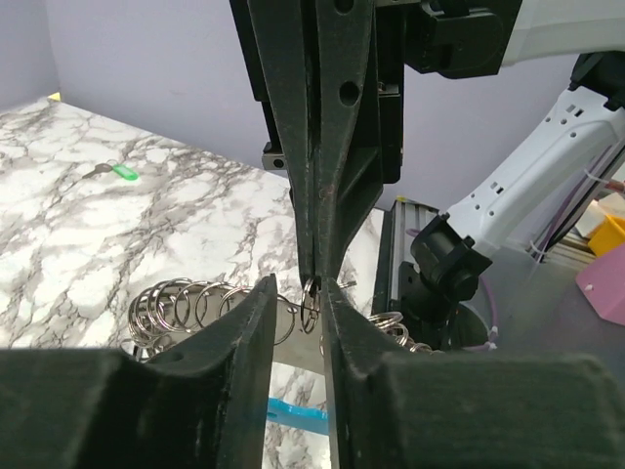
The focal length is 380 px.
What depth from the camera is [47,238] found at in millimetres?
482

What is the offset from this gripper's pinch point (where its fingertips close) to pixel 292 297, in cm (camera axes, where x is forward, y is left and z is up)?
(36.5, 2.4, -6.0)

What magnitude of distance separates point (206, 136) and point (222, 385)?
2.585 feet

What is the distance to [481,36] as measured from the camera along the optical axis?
235 millimetres

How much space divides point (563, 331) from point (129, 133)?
0.84 m

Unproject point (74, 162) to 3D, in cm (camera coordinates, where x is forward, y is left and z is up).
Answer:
(61.6, 39.1, 12.4)

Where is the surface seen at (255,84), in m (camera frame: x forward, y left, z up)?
(0.178, 0.028, 0.072)

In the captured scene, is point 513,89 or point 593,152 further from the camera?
point 513,89

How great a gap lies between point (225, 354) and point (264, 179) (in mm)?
671

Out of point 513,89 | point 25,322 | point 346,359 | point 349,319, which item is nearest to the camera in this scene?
point 346,359

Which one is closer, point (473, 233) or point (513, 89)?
point (473, 233)

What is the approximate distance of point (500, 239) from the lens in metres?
0.44

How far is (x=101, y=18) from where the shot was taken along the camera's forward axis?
0.69 meters

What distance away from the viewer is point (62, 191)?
555 mm

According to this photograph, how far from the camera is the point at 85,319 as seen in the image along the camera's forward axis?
1.349ft

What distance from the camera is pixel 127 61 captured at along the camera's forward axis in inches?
28.71

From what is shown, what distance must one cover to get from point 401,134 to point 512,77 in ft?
1.82

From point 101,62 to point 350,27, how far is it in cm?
78.6

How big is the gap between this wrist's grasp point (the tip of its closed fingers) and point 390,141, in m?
0.09

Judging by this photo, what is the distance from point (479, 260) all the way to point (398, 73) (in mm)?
321

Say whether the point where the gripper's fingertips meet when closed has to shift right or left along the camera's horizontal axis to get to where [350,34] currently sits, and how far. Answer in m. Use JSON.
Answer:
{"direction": "right", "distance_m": 0.020}

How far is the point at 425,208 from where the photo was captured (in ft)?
2.60

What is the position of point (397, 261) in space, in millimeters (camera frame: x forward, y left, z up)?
(635, -137, -37)

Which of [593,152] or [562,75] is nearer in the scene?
[593,152]

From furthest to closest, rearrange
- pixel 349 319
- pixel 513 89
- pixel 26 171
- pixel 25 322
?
pixel 513 89 > pixel 26 171 > pixel 25 322 > pixel 349 319

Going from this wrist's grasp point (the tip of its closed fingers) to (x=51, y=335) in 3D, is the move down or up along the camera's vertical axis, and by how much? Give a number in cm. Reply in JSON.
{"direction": "down", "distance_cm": 8.0}

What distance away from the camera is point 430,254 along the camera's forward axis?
18.44 inches
